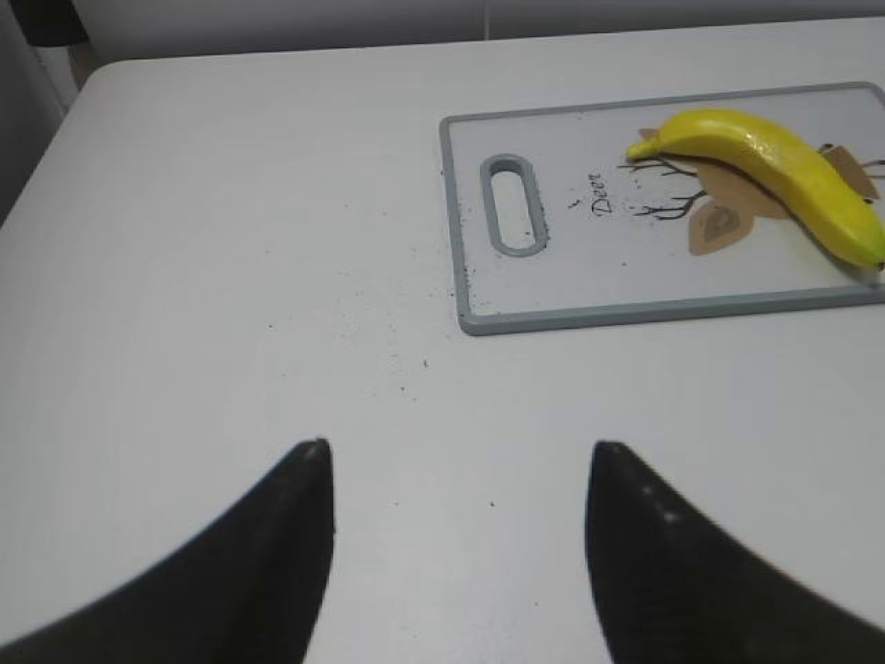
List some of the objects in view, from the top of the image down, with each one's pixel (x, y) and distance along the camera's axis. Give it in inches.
yellow banana: [776, 158]; 18.3 in
white cutting board: [603, 260]; 17.7 in

